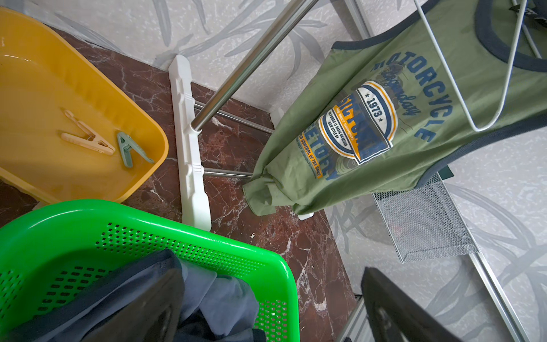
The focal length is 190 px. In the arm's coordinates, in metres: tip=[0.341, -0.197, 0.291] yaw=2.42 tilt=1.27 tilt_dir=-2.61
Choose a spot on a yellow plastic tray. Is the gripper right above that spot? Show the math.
Yellow plastic tray: pixel (44, 74)
Going straight down, the gripper lands at: (121, 310)
Gap right in the image: about -0.210 m
Gap up in the image: about 0.255 m
Image right, in the arm's axes = (cos(yaw), sin(yaw)) = (cos(2.42), sin(2.42)) = (-0.751, 0.661)
Image up, in the arm's axes = (-sin(yaw), cos(yaw)) = (-0.661, -0.751)
Move = gap right * image right + gap up * image up = -0.210 * (-0.751, 0.661) + 0.255 * (-0.661, -0.751) = (-0.011, -0.330) m
Goal = tip + move = (0.341, -0.197) + (-0.011, -0.330) = (0.330, -0.527) m
Length of the move = sqrt((-0.011)^2 + (-0.330)^2) = 0.330 m
Lined up (within 0.02 m)? 0.330 >= 0.02, so no
